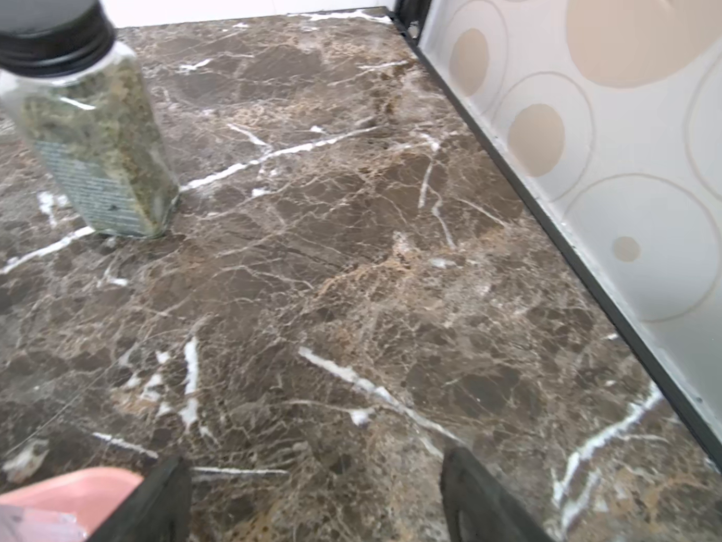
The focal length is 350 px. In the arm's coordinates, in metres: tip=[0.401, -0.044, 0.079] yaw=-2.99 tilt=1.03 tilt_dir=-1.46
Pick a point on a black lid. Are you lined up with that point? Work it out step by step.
Black lid: at (41, 23)
Going straight down, the gripper lands at: (302, 484)
Offset right in the picture ~ -0.092 m
Offset up in the picture ~ 0.120 m
Picture right, in the arm's axes = (cos(yaw), sin(yaw)) = (cos(-2.99), sin(-2.99)) = (-0.989, -0.151)
Picture up, in the arm's axes = (-sin(yaw), cos(yaw)) = (0.151, -0.989)
Move = offset right * picture right + offset up * picture up = -0.092 * (-0.989, -0.151) + 0.120 * (0.151, -0.989) = (0.109, -0.105) m
Goal = tip + move = (0.401, -0.044) + (0.109, -0.105) = (0.510, -0.149) m
Distance to move = sqrt(0.109**2 + (-0.105)**2) = 0.151 m
Lined up (within 0.02 m)? 0.151 >= 0.02, so no
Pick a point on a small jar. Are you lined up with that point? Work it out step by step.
Small jar: at (72, 95)
Going straight down, the gripper lands at: (302, 484)
Offset right in the picture ~ -0.089 m
Offset up in the picture ~ 0.113 m
Picture right, in the arm's axes = (cos(yaw), sin(yaw)) = (cos(-2.99), sin(-2.99)) = (-0.989, -0.151)
Picture up, in the arm's axes = (-sin(yaw), cos(yaw)) = (0.151, -0.989)
Move = offset right * picture right + offset up * picture up = -0.089 * (-0.989, -0.151) + 0.113 * (0.151, -0.989) = (0.105, -0.098) m
Goal = tip + move = (0.401, -0.044) + (0.105, -0.098) = (0.506, -0.142) m
Distance to move = sqrt(0.105**2 + (-0.098)**2) = 0.144 m
Lined up (within 0.02 m)? 0.144 >= 0.02, so no
